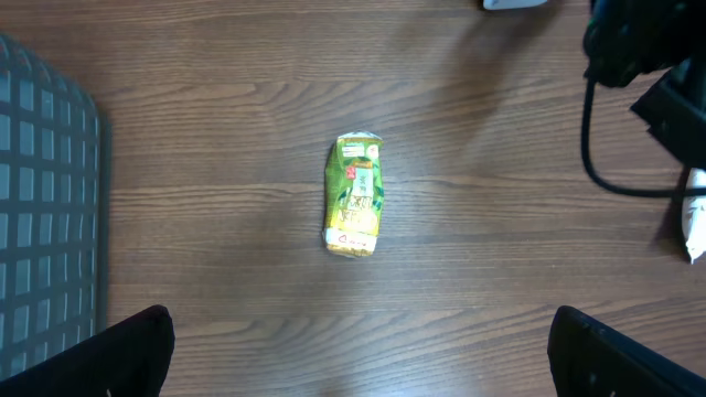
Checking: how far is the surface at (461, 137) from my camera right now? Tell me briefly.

17.5 inches, roughly.

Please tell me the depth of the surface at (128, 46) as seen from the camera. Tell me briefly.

17.0 inches or so.

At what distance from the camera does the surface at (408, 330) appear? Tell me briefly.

Around 17.0 inches.

